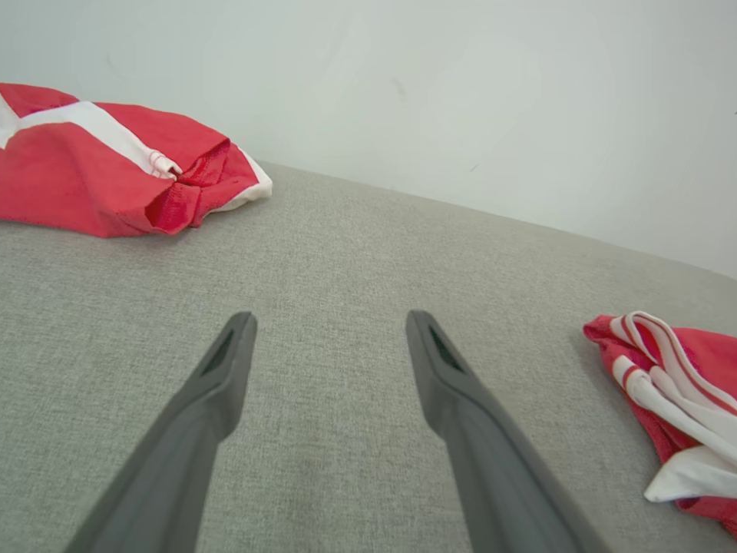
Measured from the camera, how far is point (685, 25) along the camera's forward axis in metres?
0.552

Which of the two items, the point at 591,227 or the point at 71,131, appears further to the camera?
the point at 591,227

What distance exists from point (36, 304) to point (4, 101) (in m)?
0.213

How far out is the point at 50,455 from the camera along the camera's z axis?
12.6 centimetres

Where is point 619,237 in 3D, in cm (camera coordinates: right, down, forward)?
(48.1, -7.5, 77.4)

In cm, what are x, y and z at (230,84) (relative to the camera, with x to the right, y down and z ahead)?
(-20.0, -28.2, 52.1)

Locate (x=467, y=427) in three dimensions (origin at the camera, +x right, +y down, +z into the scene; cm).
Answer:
(1.8, 2.7, 7.1)

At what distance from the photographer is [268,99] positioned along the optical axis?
54.1 centimetres

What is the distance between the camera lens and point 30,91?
27.2 centimetres

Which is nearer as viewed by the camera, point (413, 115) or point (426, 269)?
point (426, 269)

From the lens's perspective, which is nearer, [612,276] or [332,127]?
[612,276]

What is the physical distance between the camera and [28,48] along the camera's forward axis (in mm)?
459

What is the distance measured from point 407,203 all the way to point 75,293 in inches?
11.19

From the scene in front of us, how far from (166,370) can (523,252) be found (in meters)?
0.309

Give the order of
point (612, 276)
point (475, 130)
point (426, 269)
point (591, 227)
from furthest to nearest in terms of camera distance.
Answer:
point (591, 227) → point (475, 130) → point (612, 276) → point (426, 269)

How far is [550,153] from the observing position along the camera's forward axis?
2.139 ft

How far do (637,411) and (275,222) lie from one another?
26.2 centimetres

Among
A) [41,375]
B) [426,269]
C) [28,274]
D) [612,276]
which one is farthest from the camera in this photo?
[612,276]

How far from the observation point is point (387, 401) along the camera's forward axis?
191mm

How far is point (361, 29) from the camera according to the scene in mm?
503

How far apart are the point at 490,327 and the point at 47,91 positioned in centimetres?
40.5

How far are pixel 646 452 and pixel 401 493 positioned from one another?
5.96 inches

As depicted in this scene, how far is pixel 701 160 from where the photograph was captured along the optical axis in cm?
69.0
